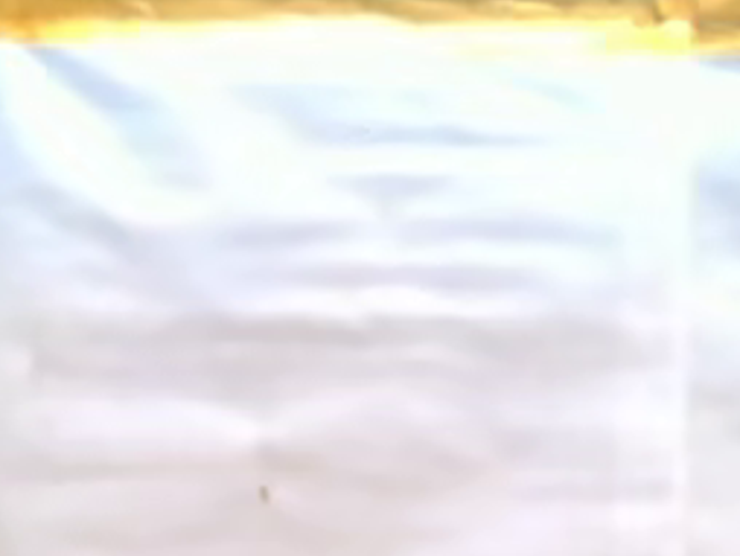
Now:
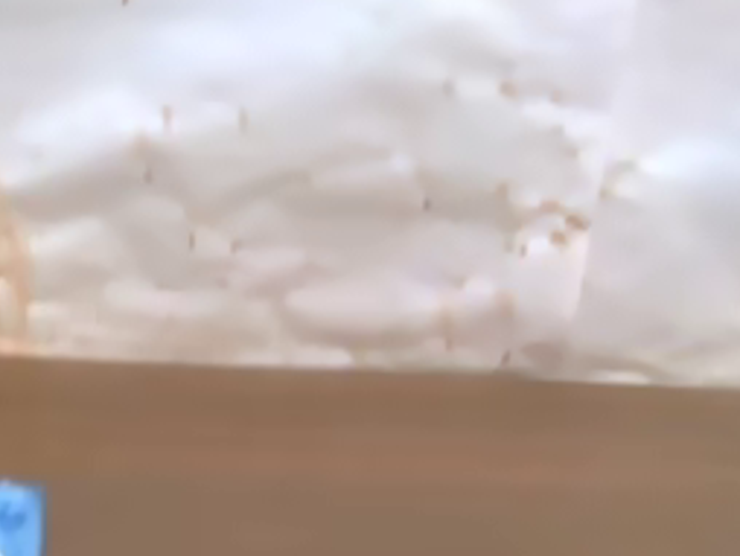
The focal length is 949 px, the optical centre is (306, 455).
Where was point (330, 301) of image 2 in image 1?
out of view
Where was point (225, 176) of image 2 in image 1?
out of view
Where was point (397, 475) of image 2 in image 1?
out of view
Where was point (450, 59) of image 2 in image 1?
out of view
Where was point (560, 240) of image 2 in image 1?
out of view
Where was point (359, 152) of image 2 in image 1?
out of view
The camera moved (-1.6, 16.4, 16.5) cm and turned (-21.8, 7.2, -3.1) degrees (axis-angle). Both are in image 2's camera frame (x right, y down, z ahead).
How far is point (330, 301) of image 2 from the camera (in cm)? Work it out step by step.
Same point in image 1: out of view, so can't triangulate
Depth by eye ≈ 61.8 cm
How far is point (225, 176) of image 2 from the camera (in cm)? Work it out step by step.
Same point in image 1: out of view, so can't triangulate
Depth by eye ≈ 57.6 cm
